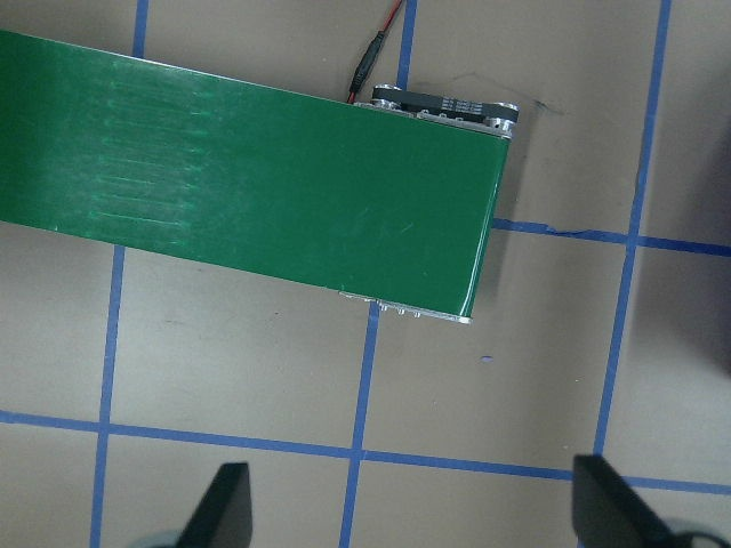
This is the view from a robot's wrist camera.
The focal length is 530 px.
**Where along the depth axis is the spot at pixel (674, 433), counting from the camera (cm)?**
52.8 cm

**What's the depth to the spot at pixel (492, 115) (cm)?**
42.6 cm

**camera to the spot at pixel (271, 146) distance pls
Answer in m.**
0.424 m

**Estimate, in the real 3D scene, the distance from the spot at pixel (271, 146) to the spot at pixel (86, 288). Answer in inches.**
9.2 in

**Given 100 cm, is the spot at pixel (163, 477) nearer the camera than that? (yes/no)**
yes

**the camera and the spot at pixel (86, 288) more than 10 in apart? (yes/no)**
yes

